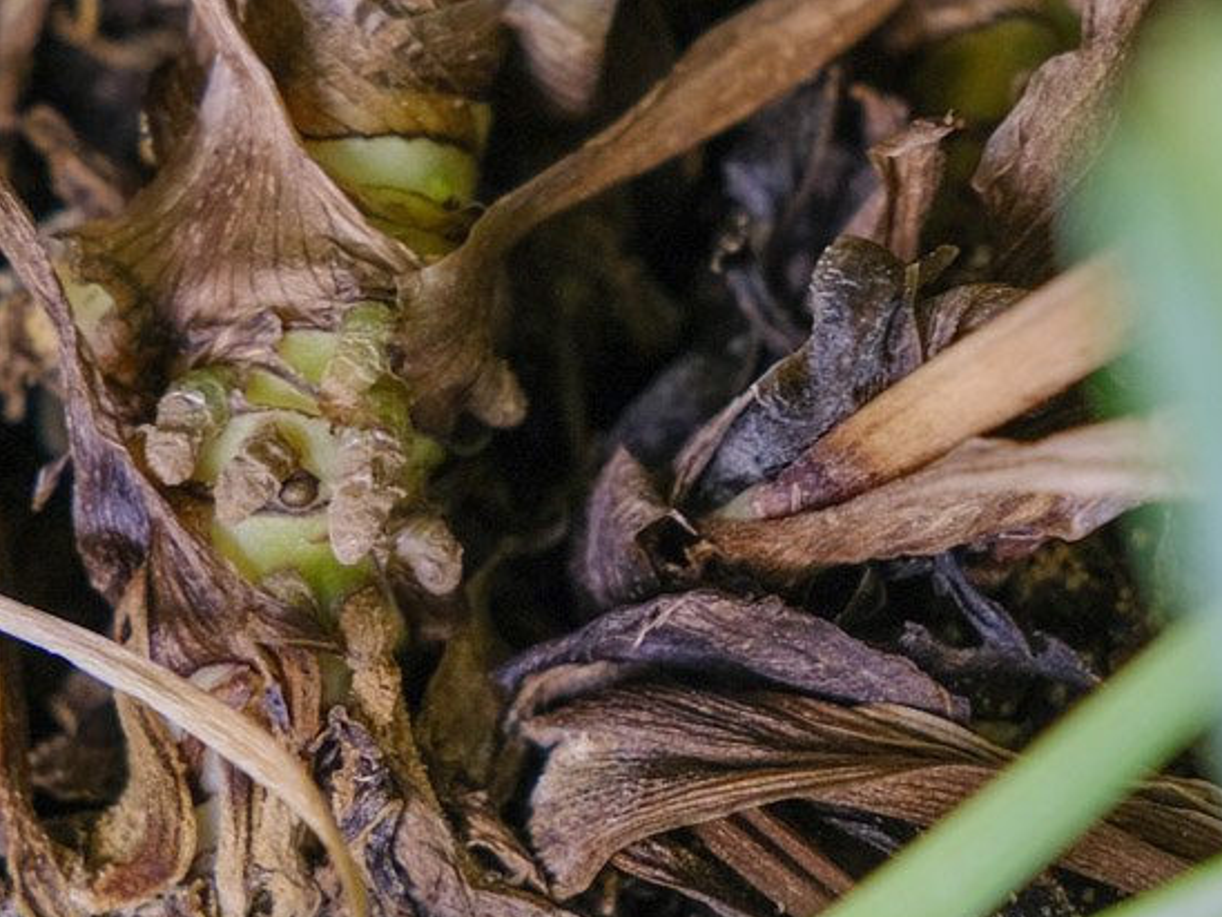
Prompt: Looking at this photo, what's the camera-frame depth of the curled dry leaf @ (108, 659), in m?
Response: It's about 0.169 meters away.

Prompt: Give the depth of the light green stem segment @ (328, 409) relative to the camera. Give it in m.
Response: 0.177 meters or so.

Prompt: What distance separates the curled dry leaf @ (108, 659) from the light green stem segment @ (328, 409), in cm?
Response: I get 2.5 centimeters.

